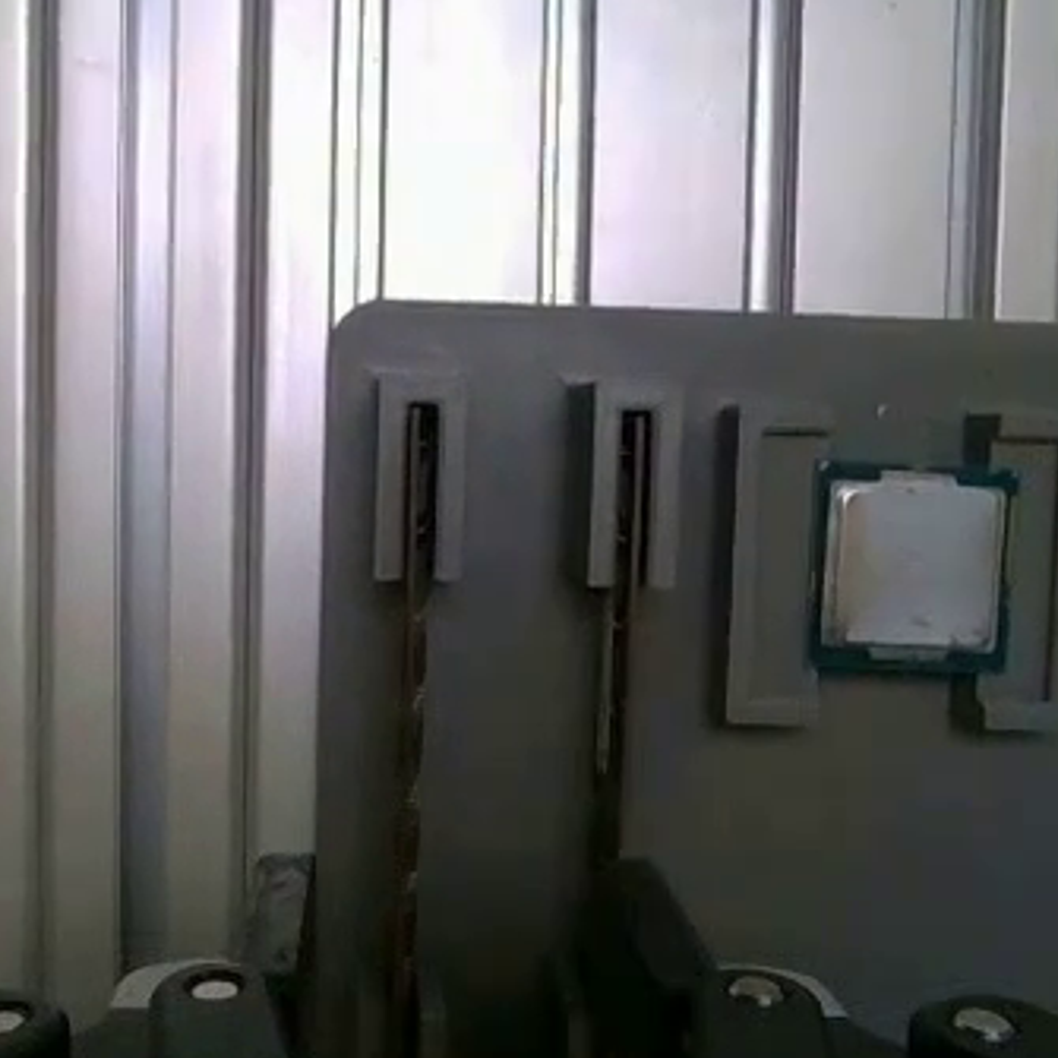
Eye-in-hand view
Would the centre of the photo get closer to the square processor chip @ (911, 557) if the square processor chip @ (911, 557) were nudged slightly rightward?

No

If only the left half of the picture were blacked out, would the square processor chip @ (911, 557) be mostly blacked out too?

No

Which side, right or left, should the arm veer to avoid clipping the grey plastic holder tray @ (895, 841)?

Left

